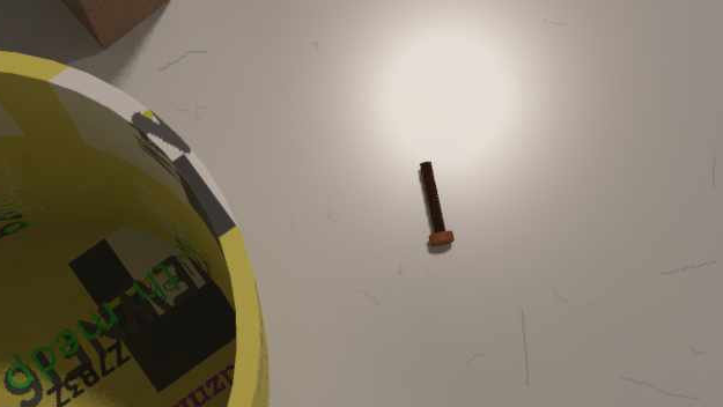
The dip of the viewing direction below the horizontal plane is 77°.
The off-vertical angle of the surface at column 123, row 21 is 0°.
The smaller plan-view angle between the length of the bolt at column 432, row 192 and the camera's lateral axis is 79°.
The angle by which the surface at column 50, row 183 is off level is 88°.
